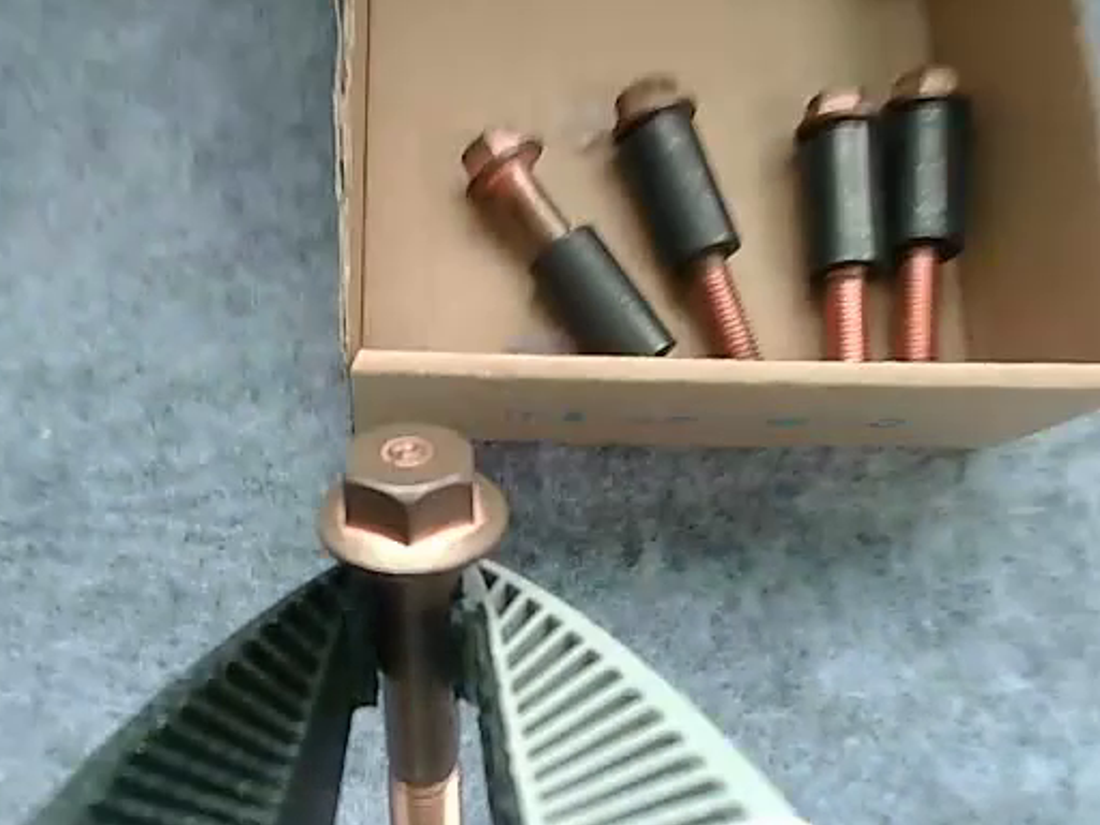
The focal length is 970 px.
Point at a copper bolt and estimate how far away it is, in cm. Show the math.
Position in the image: (499, 160)
Edge pixels: (491, 129), (534, 253)
Size in pixels = sqrt((534 - 491)**2 + (253 - 129)**2) = 131 px
True size ~ 2.9 cm
Distance = focal length * true size / size in pixels = 970 * 2.9 / 131 = 21.5 cm
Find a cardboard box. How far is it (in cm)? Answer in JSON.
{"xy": [480, 24], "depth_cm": 24.6}
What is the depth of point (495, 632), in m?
0.110
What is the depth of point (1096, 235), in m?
0.197
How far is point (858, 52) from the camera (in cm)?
25.2
